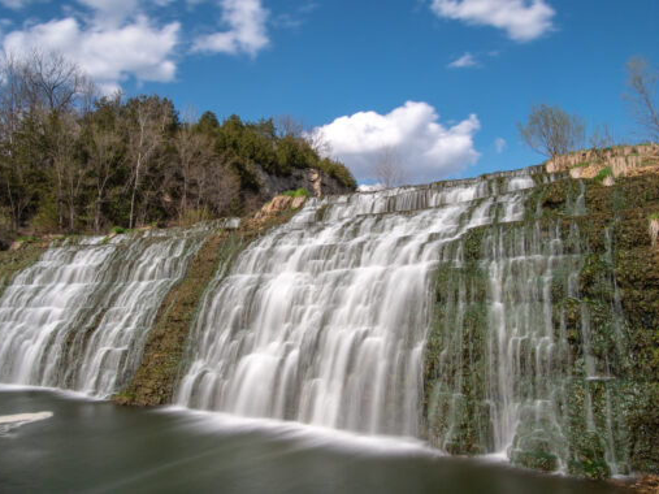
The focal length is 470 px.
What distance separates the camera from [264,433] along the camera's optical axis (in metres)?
7.43

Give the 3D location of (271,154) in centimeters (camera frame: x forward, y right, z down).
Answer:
(4231, -529, -834)

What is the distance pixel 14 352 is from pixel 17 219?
21318 mm

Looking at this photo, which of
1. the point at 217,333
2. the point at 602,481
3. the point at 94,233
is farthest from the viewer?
the point at 94,233

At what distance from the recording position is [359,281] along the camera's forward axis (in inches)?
346

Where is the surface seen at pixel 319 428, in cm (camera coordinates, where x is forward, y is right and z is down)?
(751, -17, 288)

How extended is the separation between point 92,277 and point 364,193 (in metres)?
9.65

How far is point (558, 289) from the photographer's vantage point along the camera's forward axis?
21.8ft

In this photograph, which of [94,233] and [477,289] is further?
[94,233]

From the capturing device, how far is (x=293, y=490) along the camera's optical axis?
17.9ft

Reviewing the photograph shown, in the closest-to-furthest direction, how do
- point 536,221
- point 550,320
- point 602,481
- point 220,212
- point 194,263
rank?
point 602,481 < point 550,320 < point 536,221 < point 194,263 < point 220,212

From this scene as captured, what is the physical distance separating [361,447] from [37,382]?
31.2 ft

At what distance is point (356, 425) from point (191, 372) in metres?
3.96

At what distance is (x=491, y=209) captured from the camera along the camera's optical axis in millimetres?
10855

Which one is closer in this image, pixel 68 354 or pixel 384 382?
pixel 384 382

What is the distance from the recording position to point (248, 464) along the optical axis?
6.27 meters

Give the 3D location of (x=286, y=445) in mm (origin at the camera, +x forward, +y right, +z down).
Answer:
(6864, -631, 2886)

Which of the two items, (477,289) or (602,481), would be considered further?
(477,289)

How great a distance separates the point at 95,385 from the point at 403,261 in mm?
7476

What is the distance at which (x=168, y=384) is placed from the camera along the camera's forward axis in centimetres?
961

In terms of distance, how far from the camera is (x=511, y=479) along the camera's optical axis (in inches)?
213

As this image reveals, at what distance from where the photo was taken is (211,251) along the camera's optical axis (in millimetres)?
12745

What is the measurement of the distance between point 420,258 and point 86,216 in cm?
2734
